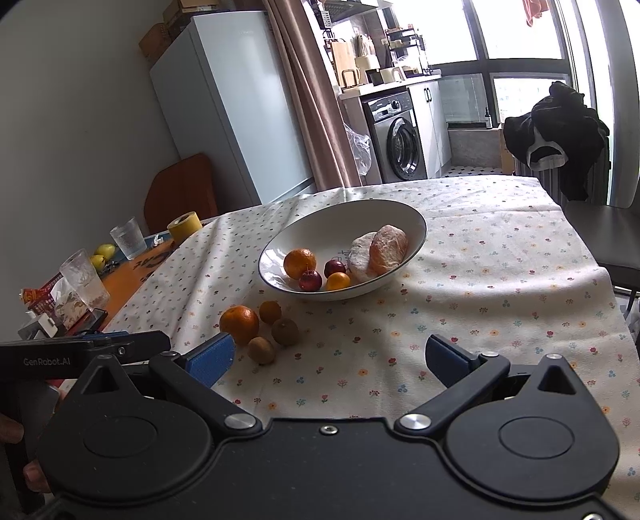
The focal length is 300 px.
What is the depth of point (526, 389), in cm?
6.1
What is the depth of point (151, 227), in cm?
126.7
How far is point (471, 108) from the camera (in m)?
2.290
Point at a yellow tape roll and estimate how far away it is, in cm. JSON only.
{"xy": [185, 224], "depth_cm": 63.0}
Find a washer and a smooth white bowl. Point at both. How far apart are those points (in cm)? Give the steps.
Washer: pixel (390, 116), depth ≈ 170.7 cm
Smooth white bowl: pixel (327, 232), depth ≈ 42.7 cm
Offset in the image plane ≈ 97.3 cm
Depth offset = 170.7 - 42.7 = 128.0 cm
Total distance = √(offset in the image plane² + depth offset²) = √(97.3² + 128.0²) = 160.8 cm
